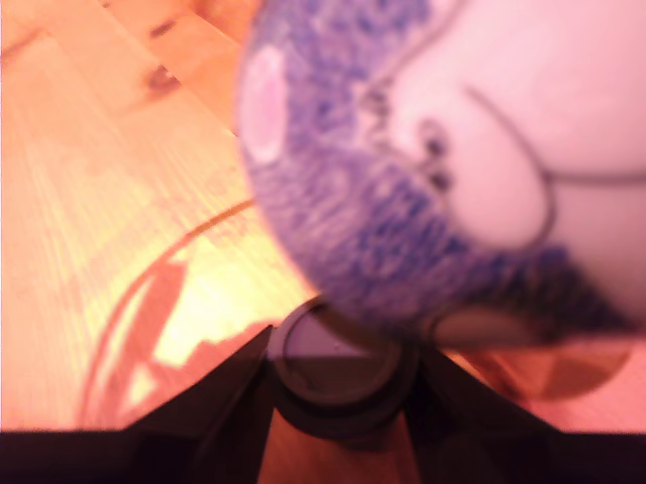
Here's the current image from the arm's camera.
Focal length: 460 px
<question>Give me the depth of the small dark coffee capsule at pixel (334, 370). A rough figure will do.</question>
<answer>It's 101 mm away.</answer>
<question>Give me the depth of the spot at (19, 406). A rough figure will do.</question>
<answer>It's 159 mm away.</answer>
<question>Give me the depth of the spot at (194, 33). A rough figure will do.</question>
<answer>It's 323 mm away.</answer>
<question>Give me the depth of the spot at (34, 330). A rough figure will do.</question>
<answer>It's 179 mm away.</answer>
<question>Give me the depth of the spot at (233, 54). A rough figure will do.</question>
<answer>It's 295 mm away.</answer>
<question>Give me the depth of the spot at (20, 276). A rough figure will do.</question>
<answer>It's 199 mm away.</answer>
